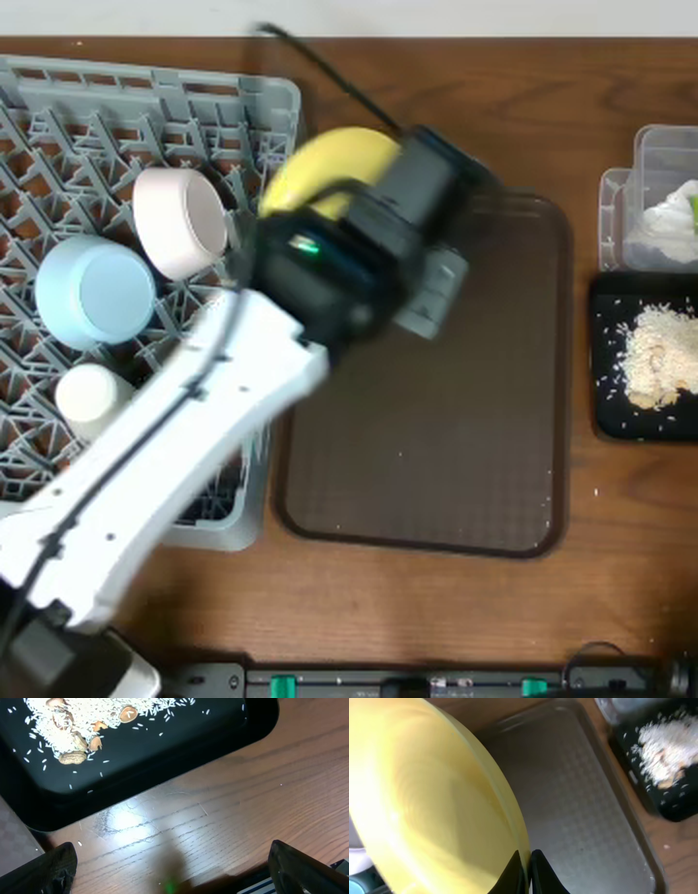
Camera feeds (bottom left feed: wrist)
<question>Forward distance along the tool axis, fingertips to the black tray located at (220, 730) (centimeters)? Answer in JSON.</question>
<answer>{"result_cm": 16.3}</answer>
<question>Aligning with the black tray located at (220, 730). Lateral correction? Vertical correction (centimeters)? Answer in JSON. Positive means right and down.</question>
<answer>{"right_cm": 5.9, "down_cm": -3.3}</answer>
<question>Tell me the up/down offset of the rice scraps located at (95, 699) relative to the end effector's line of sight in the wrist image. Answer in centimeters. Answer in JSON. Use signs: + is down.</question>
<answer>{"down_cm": -6.6}</answer>
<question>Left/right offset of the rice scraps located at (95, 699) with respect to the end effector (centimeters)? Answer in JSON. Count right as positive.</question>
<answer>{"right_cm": -7.2}</answer>
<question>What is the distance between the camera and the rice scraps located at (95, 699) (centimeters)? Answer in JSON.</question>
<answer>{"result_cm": 19.8}</answer>
